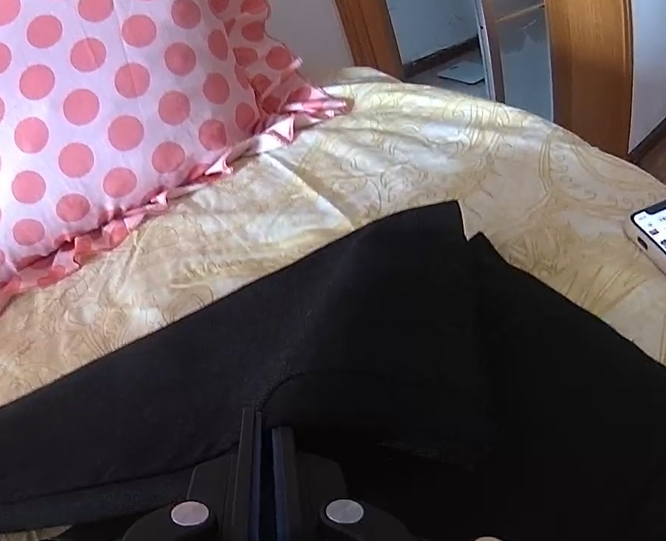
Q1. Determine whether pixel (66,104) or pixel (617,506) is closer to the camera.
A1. The nearer one is pixel (617,506).

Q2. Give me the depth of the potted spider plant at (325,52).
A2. I can't answer that: there isn't a potted spider plant in the photo.

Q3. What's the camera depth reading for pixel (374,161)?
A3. That's 32.9 centimetres.

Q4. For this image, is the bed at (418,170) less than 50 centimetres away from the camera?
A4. yes

